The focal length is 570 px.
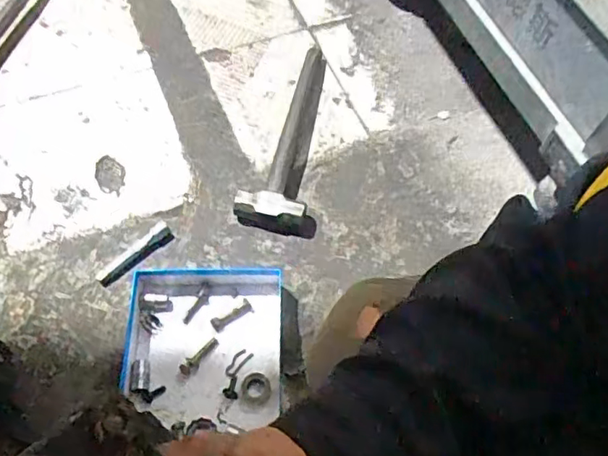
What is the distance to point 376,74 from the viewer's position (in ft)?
3.637

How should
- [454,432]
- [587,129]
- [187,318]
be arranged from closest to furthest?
[454,432] → [587,129] → [187,318]

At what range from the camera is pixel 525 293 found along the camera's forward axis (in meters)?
0.339

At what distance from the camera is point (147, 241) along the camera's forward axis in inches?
35.08

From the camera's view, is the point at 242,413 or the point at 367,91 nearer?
the point at 242,413

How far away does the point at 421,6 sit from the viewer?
3.988ft

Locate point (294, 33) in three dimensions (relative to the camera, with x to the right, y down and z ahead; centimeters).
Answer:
(-1.9, -40.2, 117.0)

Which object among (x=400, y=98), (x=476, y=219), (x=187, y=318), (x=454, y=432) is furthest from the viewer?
(x=400, y=98)

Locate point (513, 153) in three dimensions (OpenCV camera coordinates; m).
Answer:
(0.375, -0.133, 1.012)

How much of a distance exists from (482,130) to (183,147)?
1.769 ft

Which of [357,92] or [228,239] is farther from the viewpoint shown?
[357,92]

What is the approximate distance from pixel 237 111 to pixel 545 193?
550mm

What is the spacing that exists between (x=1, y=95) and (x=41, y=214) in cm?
28.5

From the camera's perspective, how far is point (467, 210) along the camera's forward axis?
931 millimetres

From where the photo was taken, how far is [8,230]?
35.30 inches

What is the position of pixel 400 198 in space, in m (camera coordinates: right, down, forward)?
(0.161, -0.049, 0.940)

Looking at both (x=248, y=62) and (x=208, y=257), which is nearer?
(x=208, y=257)

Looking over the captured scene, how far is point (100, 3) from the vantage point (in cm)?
119.5

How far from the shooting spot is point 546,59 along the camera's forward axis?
0.727m

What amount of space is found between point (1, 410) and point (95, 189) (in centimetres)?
36.9

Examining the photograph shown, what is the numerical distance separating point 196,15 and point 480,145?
0.648m

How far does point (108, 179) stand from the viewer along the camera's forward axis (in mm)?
951

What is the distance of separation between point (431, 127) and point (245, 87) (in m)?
0.356
